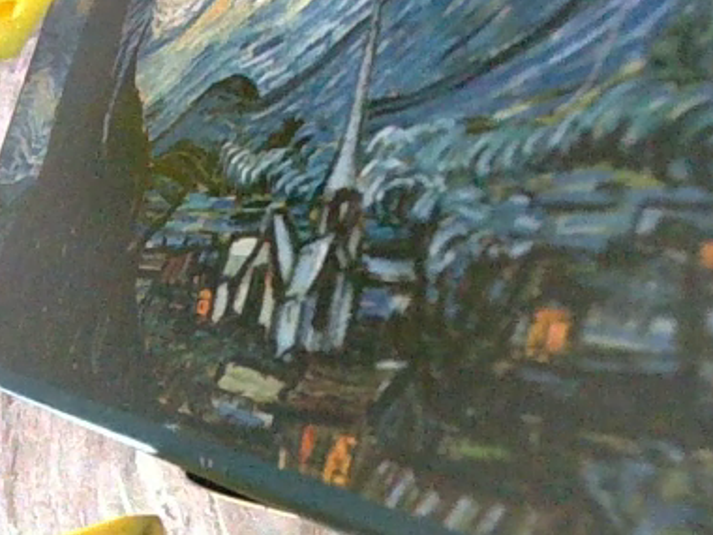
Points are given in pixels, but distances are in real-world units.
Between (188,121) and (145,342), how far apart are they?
0.083 feet

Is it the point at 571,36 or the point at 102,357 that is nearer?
the point at 571,36

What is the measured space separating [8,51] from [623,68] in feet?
0.309

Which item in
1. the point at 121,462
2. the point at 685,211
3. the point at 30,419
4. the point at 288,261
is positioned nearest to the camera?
the point at 685,211

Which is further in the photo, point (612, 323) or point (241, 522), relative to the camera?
point (241, 522)

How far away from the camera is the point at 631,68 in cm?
4.3

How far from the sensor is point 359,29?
63mm

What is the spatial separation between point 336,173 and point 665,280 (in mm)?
29

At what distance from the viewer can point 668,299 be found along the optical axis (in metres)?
0.037

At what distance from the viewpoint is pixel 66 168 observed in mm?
106

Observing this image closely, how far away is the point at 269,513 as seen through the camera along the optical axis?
0.163m

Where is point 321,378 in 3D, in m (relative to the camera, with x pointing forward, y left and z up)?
(0.054, 0.003, -0.008)

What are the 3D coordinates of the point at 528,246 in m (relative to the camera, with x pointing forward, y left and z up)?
(0.044, -0.010, 0.001)

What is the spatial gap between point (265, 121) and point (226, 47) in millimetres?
15

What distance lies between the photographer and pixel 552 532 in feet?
0.125

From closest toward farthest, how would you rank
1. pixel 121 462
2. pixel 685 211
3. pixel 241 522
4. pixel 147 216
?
1. pixel 685 211
2. pixel 147 216
3. pixel 241 522
4. pixel 121 462

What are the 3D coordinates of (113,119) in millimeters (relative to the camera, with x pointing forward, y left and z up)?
(99, 33, 20)

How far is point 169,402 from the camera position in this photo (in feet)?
0.221

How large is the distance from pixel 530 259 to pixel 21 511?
10.20 inches

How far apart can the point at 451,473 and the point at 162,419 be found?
0.110ft

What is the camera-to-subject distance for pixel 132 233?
84mm

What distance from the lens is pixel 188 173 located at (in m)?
0.078

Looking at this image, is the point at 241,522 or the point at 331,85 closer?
the point at 331,85
